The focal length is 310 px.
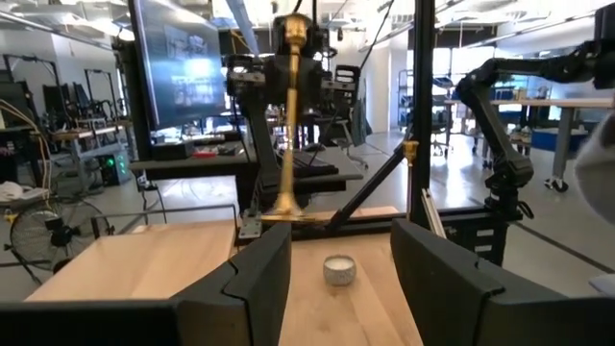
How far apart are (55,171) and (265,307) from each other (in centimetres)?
532.0

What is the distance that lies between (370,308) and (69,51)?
6.15 meters

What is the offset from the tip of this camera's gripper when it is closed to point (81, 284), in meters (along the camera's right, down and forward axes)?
(-0.256, 0.098, 0.220)

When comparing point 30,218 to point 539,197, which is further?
point 539,197

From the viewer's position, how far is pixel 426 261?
0.262ft

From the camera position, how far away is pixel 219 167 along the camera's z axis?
102.0 cm

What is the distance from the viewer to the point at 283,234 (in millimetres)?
92

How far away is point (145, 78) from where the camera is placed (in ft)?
3.09

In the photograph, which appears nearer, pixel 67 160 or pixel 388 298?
pixel 388 298

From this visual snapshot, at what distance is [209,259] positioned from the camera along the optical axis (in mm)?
371

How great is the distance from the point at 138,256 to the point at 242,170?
2.126ft

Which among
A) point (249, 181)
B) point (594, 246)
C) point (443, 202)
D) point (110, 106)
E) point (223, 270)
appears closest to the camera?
point (223, 270)

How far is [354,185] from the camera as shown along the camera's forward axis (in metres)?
1.07

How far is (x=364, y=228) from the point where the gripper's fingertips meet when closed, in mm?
678

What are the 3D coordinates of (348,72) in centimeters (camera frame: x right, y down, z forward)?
(5.5, -14.8, 44.5)

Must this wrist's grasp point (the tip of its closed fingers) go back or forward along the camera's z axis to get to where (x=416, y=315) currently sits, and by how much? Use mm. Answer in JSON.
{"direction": "back", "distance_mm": 22}

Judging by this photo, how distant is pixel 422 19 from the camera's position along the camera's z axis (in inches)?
26.01

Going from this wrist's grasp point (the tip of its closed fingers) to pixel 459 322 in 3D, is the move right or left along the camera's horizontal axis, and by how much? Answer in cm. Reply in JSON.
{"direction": "right", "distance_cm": 2.2}

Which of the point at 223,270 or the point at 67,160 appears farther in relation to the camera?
the point at 67,160

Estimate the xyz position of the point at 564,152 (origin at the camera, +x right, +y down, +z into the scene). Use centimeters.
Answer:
(299.1, -28.1, 361.8)

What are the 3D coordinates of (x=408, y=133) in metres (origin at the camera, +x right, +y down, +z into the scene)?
(0.236, -0.103, 0.745)

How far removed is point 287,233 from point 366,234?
2.272 feet

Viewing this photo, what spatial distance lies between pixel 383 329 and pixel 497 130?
57.5cm

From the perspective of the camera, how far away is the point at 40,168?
386.7 centimetres

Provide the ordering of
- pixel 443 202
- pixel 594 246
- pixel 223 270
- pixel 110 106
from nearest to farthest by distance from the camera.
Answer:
1. pixel 223 270
2. pixel 594 246
3. pixel 443 202
4. pixel 110 106

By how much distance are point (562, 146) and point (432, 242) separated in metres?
4.61

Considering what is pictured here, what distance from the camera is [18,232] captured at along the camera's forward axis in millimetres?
2081
